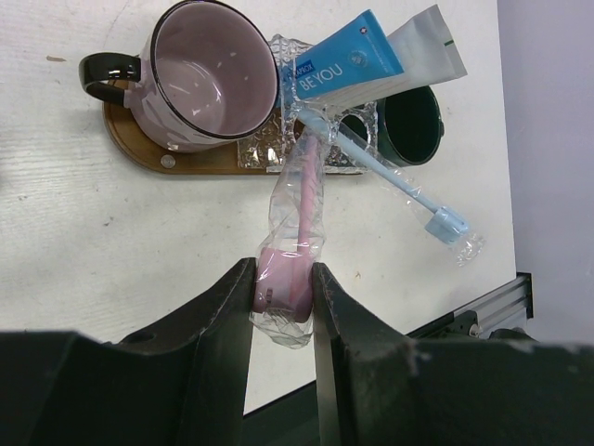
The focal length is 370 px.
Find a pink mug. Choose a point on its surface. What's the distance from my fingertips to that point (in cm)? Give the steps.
Where the fingertips would meet: pixel (282, 269), depth ≈ 14.9 cm
Pink mug: pixel (202, 90), depth ≈ 30.9 cm
Ahead = object depth − fingertip depth = 30.9 − 14.9 = 16.0 cm
Right of the fingertips ≈ -7.3 cm
Down from the fingertips ≈ -13.3 cm
Distance = √(ahead² + right² + down²) = √(16.0² + (-7.3)² + (-13.3)²) = 22.0 cm
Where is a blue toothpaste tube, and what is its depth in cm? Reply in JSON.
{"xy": [357, 55], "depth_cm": 24.0}
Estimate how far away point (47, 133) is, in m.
0.28
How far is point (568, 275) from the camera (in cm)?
66.7
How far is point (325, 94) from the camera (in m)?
0.28
